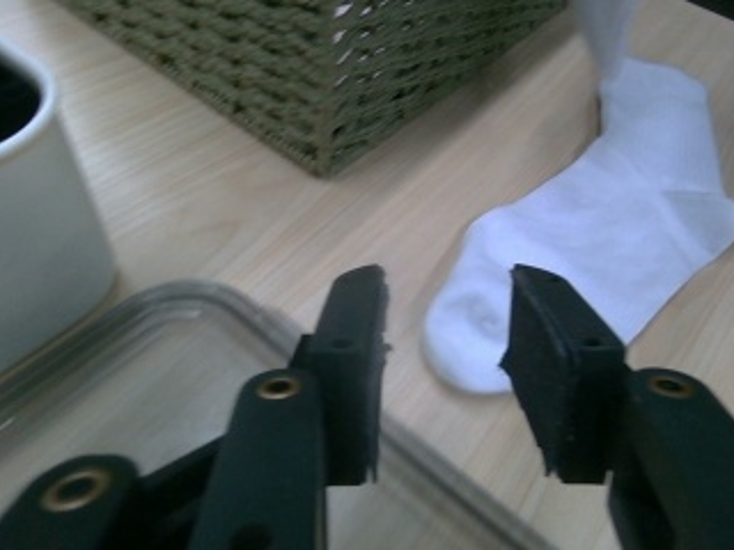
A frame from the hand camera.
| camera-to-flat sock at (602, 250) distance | 8.7 inches |
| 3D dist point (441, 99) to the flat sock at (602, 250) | 4.9 inches |
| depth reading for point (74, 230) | 6.0 inches |
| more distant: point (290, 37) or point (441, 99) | Point (441, 99) |
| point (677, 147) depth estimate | 10.5 inches |
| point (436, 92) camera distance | 10.6 inches |
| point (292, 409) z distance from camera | 2.7 inches |
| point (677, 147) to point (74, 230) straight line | 11.4 inches |
